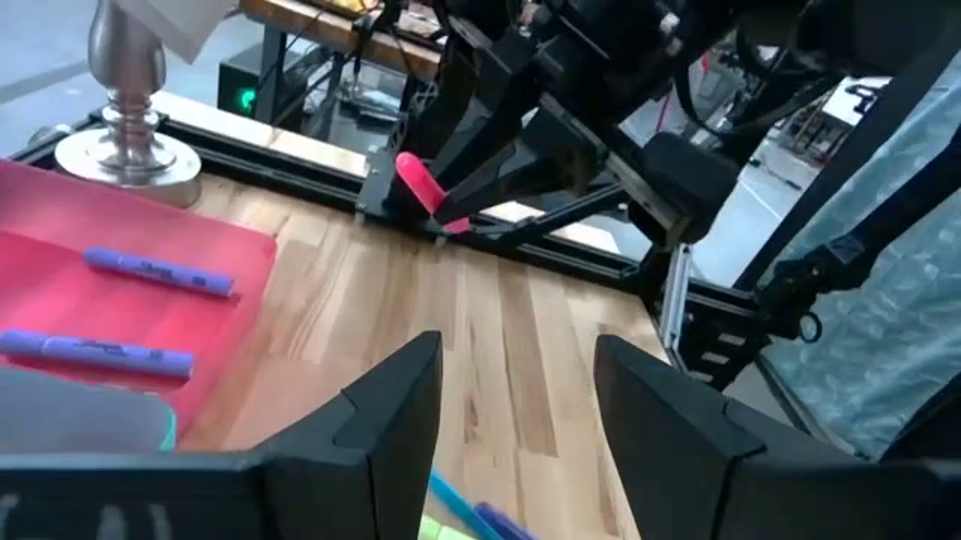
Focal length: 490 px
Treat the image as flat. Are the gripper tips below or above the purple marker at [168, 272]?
Below.
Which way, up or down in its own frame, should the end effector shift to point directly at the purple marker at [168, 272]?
Down.
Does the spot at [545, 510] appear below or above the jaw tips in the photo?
Below.
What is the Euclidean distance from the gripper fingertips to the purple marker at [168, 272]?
~42.2 cm.
